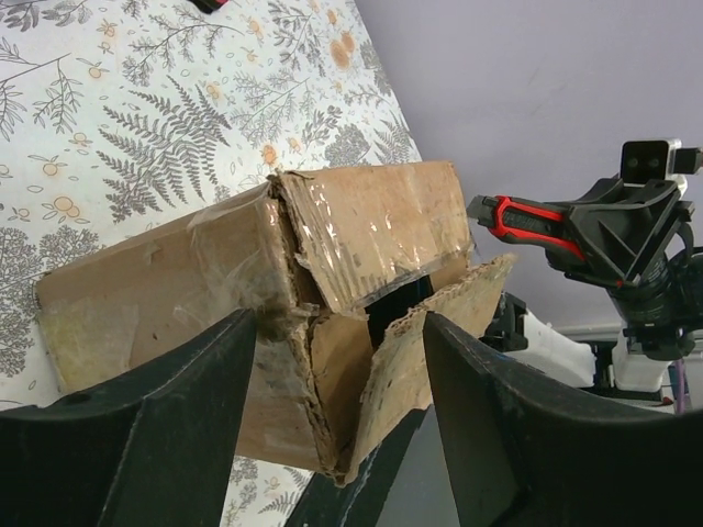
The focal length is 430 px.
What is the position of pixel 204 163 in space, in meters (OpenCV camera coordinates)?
(-0.124, -0.094, 0.385)

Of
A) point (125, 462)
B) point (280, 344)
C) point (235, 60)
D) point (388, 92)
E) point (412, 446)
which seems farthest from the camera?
point (388, 92)

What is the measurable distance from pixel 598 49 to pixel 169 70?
563 millimetres

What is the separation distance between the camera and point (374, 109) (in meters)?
0.64

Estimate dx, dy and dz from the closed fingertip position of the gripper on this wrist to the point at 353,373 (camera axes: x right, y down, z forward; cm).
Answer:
(0.5, 2.0, 0.6)

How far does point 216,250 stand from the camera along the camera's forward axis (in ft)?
0.49

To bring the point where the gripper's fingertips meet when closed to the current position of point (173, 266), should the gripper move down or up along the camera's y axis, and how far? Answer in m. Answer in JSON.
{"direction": "up", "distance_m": 0.018}

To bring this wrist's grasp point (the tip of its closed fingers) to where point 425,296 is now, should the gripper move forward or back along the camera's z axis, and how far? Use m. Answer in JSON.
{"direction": "forward", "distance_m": 0.064}

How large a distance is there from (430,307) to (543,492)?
111mm

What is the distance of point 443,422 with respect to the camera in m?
0.12

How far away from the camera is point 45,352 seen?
0.874 ft

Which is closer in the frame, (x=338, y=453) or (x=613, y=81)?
(x=338, y=453)

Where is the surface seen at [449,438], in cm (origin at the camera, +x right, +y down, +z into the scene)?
(2.9, 4.6, 11.5)

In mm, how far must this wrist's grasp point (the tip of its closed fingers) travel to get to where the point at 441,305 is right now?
56

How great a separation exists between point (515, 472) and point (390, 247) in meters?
0.12

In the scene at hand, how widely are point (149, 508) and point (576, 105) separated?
735mm

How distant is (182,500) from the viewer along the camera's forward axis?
0.09 meters

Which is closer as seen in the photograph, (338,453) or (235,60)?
(338,453)

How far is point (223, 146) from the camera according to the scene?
404 mm

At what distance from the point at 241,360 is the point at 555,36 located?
0.68 metres

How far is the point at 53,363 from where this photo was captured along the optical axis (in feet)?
0.87

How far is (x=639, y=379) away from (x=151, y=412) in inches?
27.22

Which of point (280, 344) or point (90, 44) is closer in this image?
point (280, 344)

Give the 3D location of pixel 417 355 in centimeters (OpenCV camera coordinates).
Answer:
(3.0, 3.6, 17.5)

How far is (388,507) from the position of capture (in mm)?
510

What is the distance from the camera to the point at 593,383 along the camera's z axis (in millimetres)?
645

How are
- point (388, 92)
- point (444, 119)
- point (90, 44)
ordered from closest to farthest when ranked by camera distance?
point (90, 44)
point (388, 92)
point (444, 119)
